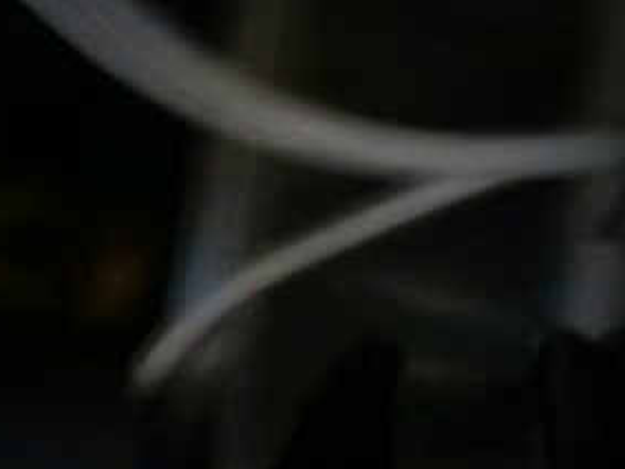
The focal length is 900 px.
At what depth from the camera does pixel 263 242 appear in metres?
0.385

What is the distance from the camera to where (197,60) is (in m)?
0.273

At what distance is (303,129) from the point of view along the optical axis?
0.882 feet

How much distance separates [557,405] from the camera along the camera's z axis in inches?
3.39

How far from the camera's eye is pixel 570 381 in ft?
0.286

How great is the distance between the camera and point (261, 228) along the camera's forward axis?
38.6 cm

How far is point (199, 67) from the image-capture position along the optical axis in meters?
0.273
